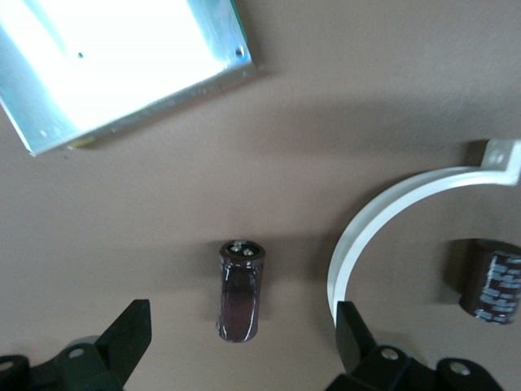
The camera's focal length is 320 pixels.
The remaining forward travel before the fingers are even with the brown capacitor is 3.6 cm.
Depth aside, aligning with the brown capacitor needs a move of 0.4 cm to the left and 0.1 cm up.
